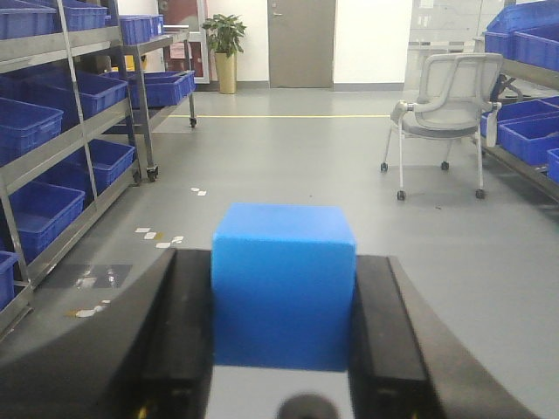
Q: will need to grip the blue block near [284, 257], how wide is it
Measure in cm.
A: 3.1 centimeters
